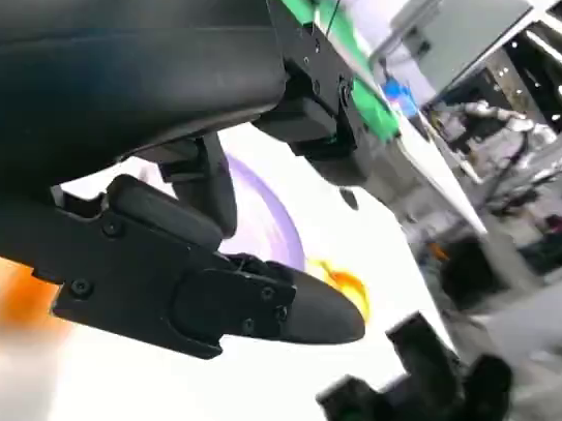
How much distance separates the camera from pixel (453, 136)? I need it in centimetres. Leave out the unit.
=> 272.5
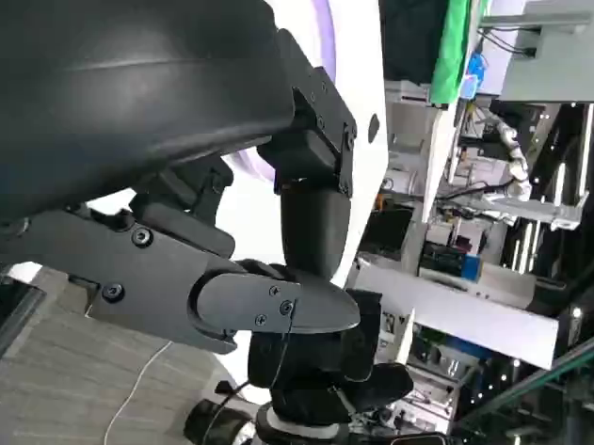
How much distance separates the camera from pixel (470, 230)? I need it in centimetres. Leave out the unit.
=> 486.3
